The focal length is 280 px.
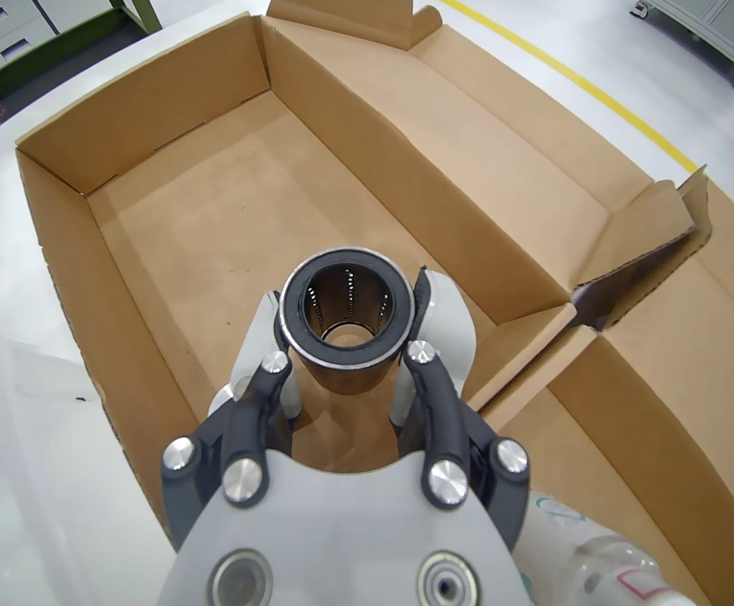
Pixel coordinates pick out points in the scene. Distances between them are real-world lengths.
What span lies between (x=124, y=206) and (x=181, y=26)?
286 millimetres

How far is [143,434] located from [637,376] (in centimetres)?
24.3

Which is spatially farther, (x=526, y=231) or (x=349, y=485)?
(x=526, y=231)

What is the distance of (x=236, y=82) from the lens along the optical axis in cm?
25.2

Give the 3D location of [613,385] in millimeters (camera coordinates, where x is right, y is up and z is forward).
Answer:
(137, -51, 137)

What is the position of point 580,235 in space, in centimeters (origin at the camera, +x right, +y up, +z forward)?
(13.3, 3.3, 15.6)

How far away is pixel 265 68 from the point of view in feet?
0.822

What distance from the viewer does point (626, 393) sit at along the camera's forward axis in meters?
0.133

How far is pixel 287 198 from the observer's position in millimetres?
229

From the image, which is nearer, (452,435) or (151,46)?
(452,435)

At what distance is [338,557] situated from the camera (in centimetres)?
4.7

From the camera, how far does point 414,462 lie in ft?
0.202

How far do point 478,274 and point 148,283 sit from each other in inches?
9.52

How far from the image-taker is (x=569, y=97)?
3.858 feet

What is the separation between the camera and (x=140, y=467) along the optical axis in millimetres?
115

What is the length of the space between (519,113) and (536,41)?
1.746m

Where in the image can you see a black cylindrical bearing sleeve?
(348, 321)
